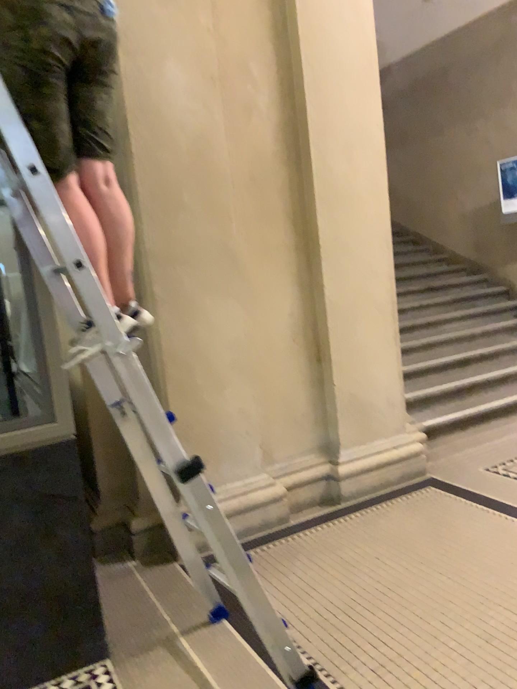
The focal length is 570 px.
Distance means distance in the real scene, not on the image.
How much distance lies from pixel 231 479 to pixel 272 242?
1419 millimetres

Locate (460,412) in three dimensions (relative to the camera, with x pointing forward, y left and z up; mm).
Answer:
(4793, -1681, -580)

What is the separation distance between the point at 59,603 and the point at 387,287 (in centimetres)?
263

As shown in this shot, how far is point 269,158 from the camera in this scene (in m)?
3.41

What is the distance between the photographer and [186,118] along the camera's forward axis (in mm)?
3047

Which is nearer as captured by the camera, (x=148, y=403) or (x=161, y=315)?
(x=148, y=403)

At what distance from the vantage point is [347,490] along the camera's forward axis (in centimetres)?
361

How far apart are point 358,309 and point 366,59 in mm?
1554

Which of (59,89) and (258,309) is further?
(258,309)

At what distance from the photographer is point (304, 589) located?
262 cm

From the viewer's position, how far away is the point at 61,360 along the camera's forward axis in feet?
6.84

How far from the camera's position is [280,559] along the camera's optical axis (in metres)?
2.91

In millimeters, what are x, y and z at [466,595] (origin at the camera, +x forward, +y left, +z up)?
(2461, -886, -1085)

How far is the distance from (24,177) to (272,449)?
2.27 meters

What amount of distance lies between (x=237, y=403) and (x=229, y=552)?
148cm

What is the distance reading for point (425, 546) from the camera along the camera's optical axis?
290 centimetres

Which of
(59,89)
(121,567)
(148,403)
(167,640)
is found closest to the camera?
(59,89)

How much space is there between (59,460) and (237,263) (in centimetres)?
155

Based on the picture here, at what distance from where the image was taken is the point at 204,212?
10.3 feet

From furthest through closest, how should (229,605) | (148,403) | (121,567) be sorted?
(121,567), (229,605), (148,403)

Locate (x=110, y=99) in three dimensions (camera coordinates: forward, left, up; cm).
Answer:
(173, 45, 73)

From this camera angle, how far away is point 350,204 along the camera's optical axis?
3.56 metres

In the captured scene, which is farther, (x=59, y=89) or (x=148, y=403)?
(x=148, y=403)
